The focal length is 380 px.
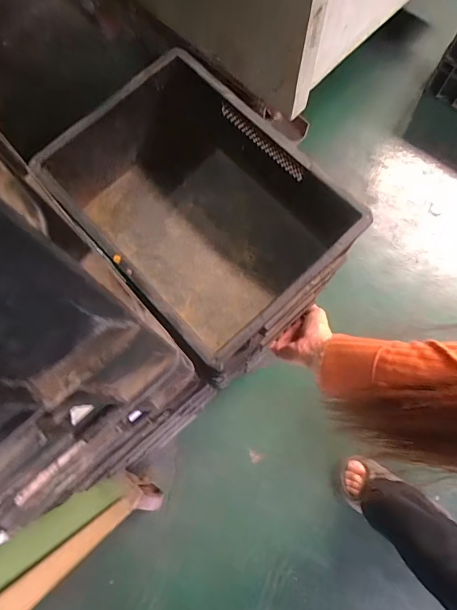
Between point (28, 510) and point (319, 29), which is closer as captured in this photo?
point (28, 510)

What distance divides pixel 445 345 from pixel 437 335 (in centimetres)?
72.9

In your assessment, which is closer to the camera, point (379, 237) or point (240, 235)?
point (240, 235)

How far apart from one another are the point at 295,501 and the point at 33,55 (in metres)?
1.659

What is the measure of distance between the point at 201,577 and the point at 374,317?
0.741 metres

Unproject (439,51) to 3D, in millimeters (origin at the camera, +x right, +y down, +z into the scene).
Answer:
(642, -771, 1207)

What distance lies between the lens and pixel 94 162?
0.517 meters

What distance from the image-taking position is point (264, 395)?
1.024 metres

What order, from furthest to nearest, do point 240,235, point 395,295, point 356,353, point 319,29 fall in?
point 395,295 > point 319,29 > point 240,235 > point 356,353

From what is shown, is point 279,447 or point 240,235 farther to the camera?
point 279,447

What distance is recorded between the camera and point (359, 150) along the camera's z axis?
3.583 feet

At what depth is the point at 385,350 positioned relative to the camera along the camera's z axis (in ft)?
1.277

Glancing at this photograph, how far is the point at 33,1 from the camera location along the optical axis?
122.8cm

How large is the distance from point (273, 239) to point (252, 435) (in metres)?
0.607

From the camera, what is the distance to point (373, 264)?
1034 millimetres

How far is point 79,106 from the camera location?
153.9 centimetres

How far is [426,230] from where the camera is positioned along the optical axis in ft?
3.484

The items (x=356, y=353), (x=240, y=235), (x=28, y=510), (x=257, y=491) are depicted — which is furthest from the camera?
(x=257, y=491)

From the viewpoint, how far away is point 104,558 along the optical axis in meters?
0.843

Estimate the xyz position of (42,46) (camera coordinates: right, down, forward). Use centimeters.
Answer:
(-64.5, -89.5, 134.7)

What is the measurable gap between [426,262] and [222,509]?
32.35 inches

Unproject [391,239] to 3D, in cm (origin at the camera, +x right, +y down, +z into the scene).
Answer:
(44.0, -17.5, 105.1)
